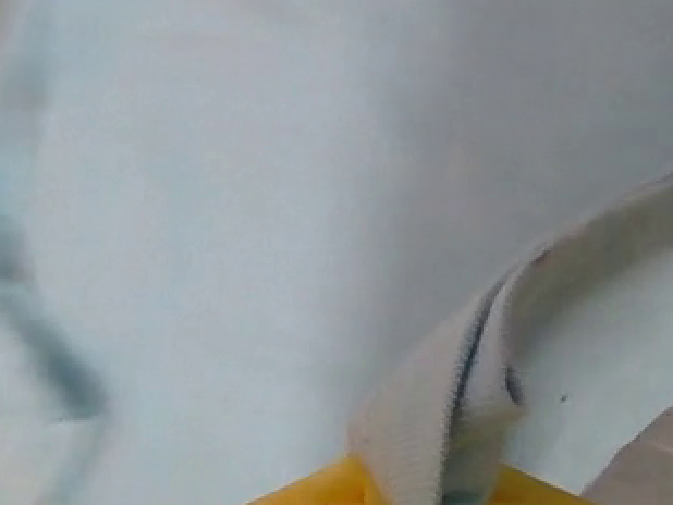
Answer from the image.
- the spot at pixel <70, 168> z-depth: 38.3 centimeters
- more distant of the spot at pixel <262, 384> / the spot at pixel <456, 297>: the spot at pixel <262, 384>
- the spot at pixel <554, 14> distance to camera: 22.1 centimeters
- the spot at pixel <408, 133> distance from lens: 26.3 centimeters
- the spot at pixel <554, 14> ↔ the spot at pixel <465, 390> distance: 15.9 centimeters
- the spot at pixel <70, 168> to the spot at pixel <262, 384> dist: 13.0 centimeters
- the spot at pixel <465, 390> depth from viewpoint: 9.0 centimeters
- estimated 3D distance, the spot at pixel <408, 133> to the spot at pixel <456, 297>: 5.4 centimeters
